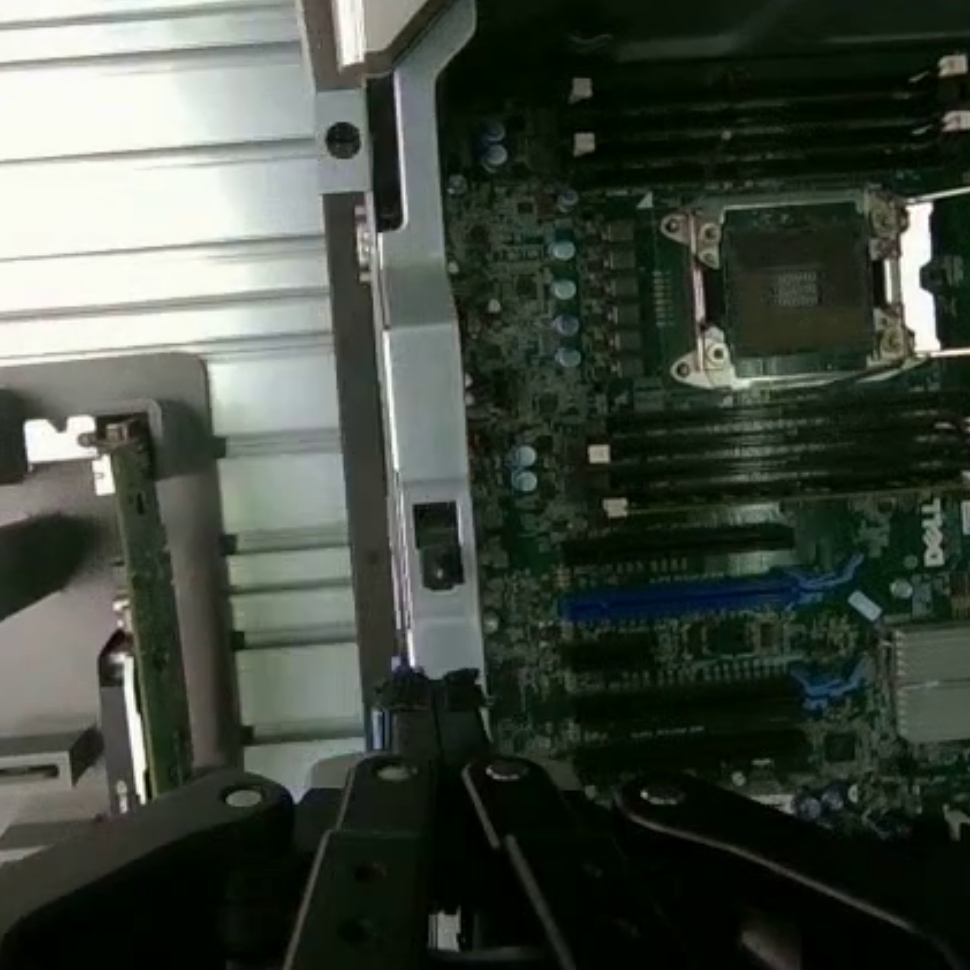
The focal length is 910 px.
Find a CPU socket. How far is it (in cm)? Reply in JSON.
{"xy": [798, 277], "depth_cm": 35.2}
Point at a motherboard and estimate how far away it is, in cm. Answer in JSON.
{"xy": [793, 335], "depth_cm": 35.3}
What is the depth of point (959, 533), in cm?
35.7
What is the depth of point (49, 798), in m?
0.366
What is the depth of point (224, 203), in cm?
36.8
